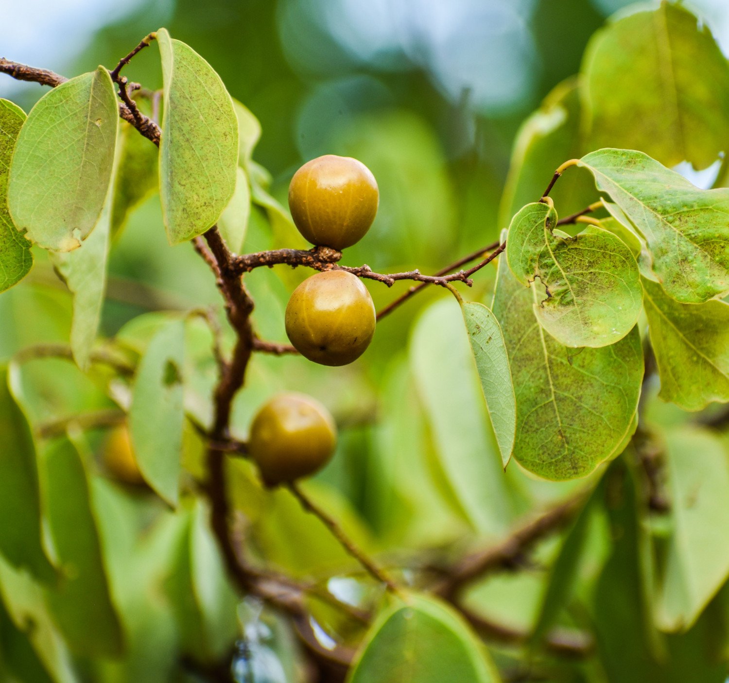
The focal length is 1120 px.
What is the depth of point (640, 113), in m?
0.423
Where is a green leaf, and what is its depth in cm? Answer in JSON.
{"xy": [564, 390], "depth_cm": 29.0}
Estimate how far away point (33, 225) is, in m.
0.271
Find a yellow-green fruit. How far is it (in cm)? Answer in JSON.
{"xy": [331, 317], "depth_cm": 27.2}
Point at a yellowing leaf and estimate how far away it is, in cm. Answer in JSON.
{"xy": [195, 142], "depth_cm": 26.8}
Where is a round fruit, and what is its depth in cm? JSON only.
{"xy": [333, 200], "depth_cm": 28.5}
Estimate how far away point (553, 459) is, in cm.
28.5
